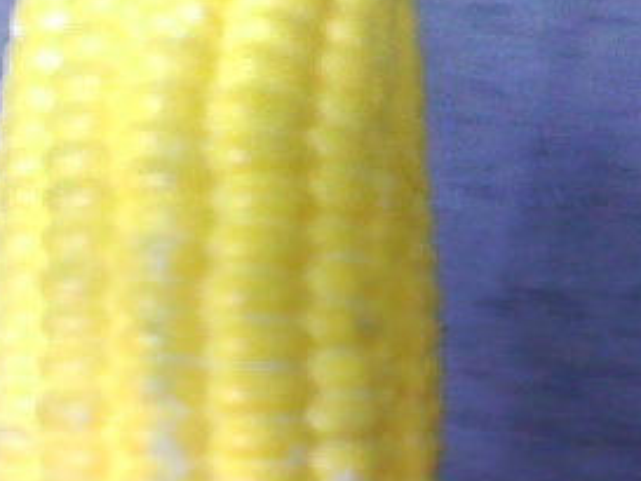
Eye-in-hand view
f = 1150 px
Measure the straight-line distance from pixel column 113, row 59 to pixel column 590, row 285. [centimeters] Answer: 16 cm
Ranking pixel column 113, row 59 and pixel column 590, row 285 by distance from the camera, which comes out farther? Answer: pixel column 590, row 285
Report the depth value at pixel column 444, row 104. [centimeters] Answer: 25 cm
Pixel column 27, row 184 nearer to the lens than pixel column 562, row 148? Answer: yes
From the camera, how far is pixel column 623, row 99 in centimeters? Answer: 25 cm
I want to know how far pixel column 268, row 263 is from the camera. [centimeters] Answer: 10 cm
